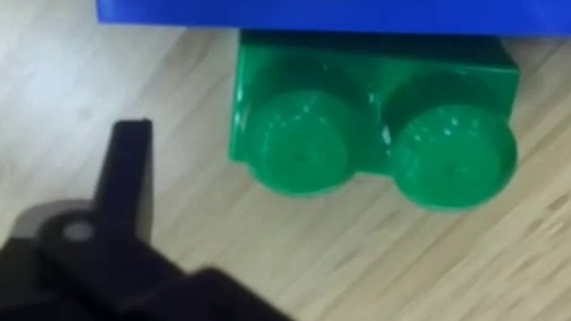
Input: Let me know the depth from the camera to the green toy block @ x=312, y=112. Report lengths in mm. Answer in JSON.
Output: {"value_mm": 165}
